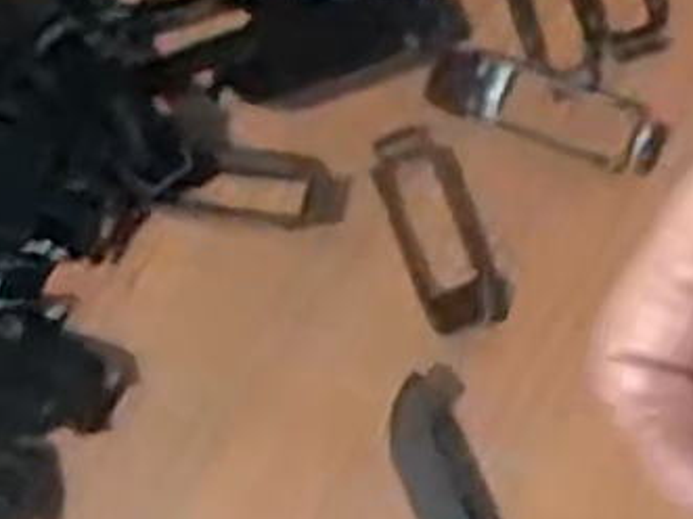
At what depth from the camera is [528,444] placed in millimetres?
358

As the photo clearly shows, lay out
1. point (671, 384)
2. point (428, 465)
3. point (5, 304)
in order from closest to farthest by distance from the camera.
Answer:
point (671, 384) → point (428, 465) → point (5, 304)

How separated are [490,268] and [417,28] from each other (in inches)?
2.56

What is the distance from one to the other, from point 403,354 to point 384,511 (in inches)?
1.45

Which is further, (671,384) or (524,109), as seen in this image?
(524,109)

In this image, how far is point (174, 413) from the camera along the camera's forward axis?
38.1 centimetres

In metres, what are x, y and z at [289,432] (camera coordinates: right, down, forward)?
(-0.013, 0.041, 0.374)

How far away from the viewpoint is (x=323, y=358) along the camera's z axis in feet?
1.233

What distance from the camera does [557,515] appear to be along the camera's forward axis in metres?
0.350

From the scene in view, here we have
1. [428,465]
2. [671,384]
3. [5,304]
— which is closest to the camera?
[671,384]

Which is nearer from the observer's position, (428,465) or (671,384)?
(671,384)

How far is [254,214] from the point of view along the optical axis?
1.275 ft

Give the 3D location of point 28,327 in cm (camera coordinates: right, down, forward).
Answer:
(-7.3, 1.6, 37.8)

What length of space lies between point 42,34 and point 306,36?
64 millimetres

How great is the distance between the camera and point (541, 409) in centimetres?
36.0

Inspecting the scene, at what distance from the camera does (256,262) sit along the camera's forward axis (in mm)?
385

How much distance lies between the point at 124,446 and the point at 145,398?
12 millimetres

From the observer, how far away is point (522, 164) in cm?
38.1

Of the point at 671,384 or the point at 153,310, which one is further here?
the point at 153,310

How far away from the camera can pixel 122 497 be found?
376 mm

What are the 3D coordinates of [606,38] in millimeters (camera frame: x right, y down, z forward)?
(64, -55, 387)

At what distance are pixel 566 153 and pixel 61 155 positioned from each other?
0.120 m

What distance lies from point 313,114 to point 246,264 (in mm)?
42
